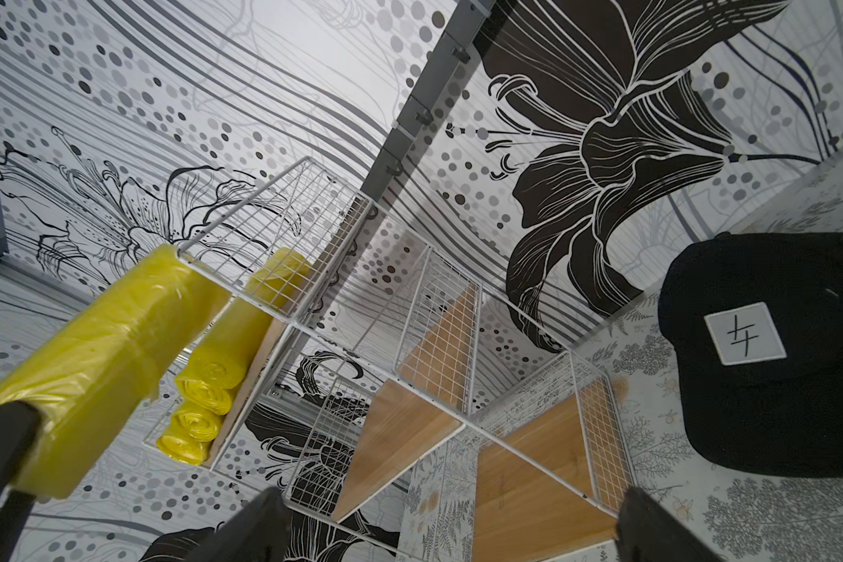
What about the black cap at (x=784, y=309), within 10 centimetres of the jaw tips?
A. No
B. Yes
A. No
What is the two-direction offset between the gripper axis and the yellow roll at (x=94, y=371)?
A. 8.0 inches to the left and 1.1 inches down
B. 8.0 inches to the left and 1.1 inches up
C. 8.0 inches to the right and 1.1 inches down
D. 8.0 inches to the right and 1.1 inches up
A. 8.0 inches to the left and 1.1 inches down
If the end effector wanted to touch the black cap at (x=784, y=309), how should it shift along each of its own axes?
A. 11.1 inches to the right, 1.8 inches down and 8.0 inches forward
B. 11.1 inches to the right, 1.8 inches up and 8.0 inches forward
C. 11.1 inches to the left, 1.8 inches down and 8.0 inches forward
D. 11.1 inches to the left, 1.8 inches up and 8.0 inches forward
A. 11.1 inches to the right, 1.8 inches down and 8.0 inches forward
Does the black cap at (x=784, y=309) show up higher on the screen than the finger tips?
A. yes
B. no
A. yes
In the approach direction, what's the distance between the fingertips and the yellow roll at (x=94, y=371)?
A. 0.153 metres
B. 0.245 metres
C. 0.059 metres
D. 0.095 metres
D. 0.095 metres
